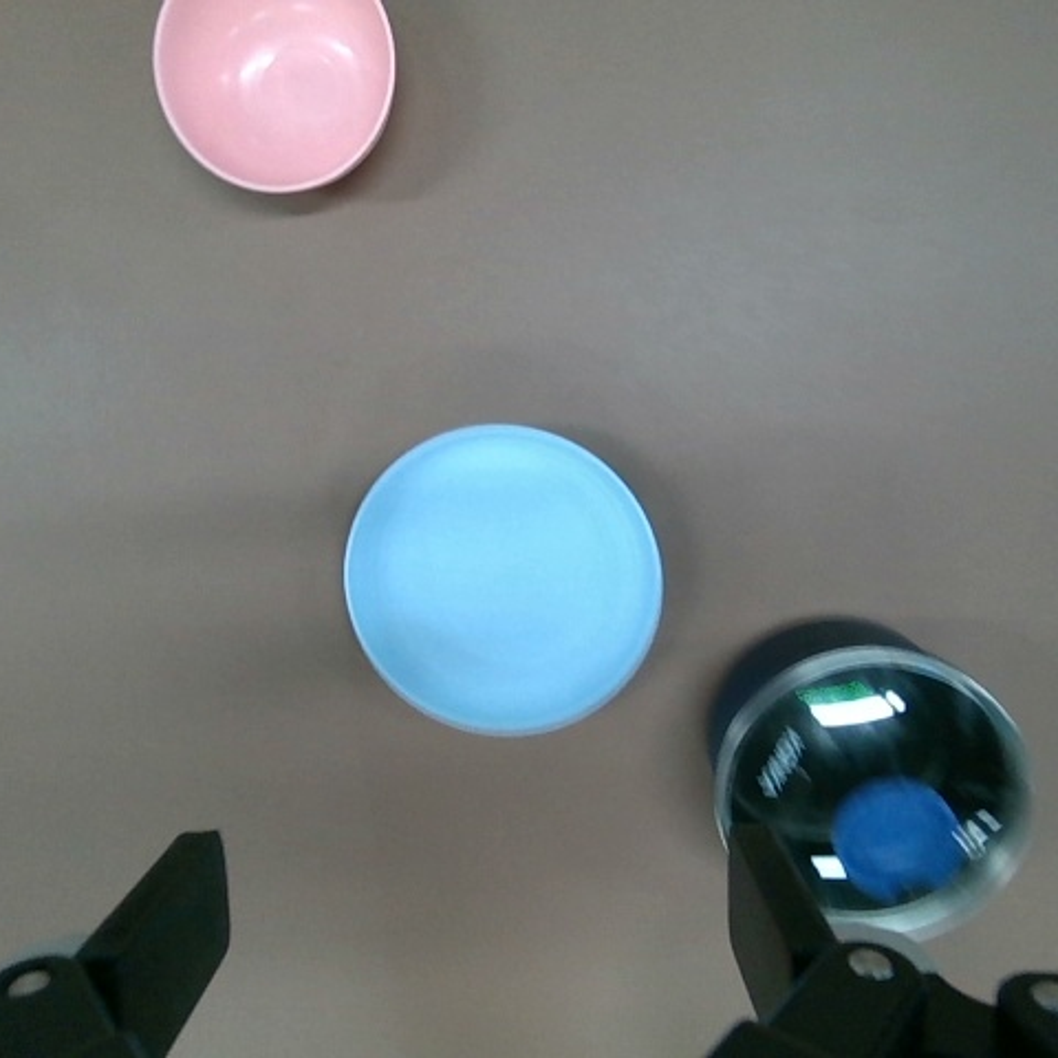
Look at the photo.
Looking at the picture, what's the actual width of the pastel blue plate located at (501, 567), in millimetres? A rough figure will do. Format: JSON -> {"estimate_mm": 200}
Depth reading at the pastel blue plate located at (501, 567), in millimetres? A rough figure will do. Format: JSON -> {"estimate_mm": 548}
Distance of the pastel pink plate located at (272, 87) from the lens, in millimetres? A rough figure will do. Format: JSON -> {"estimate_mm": 508}
